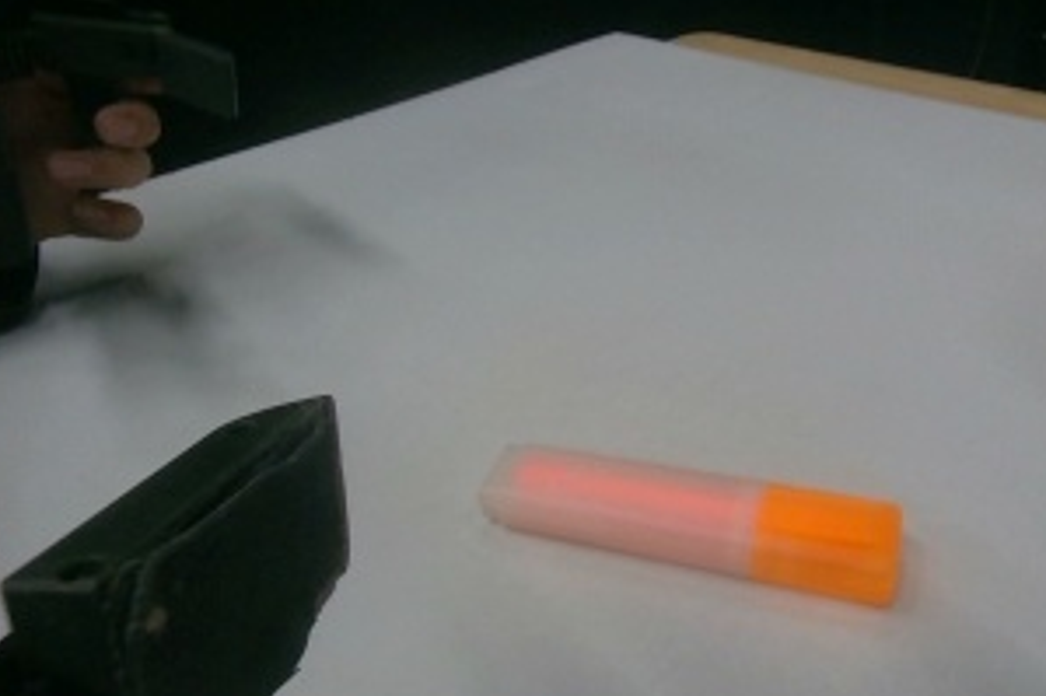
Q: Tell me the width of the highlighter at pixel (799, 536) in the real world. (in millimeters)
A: My estimate is 24 millimeters.
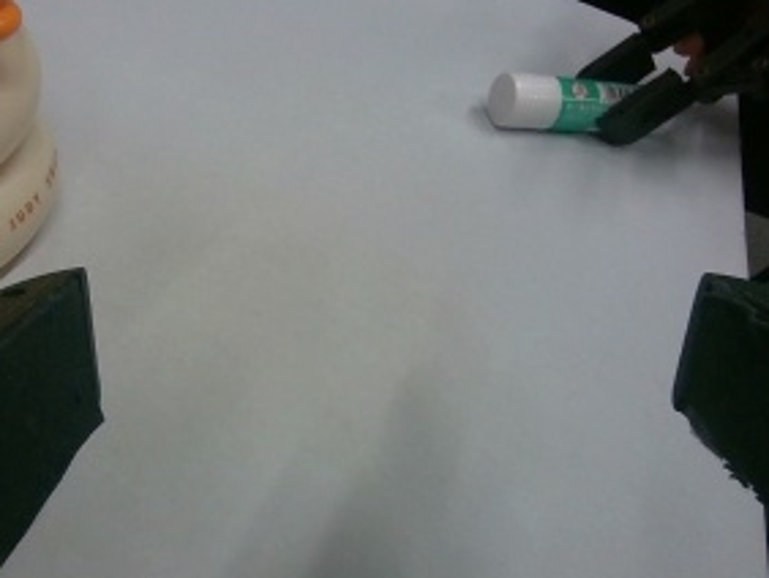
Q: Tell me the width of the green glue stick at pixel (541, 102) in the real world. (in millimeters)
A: My estimate is 24 millimeters.
